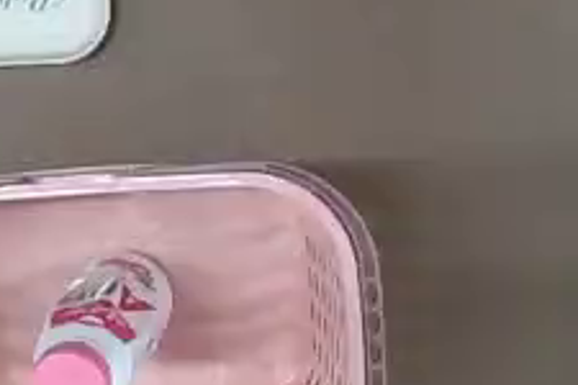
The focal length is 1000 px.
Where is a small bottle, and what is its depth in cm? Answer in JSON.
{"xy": [106, 324], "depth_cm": 51.8}
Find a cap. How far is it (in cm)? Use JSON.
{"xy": [70, 376], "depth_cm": 47.7}
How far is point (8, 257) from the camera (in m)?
0.676
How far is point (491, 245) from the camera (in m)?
0.671
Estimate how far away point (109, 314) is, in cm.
53.0
